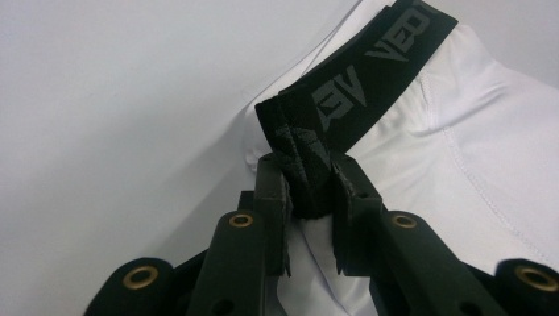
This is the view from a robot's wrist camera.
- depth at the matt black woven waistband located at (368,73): 5.1 inches
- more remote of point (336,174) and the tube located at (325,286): no tube visible
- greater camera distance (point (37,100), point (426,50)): point (426,50)
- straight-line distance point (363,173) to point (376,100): 1.9 inches
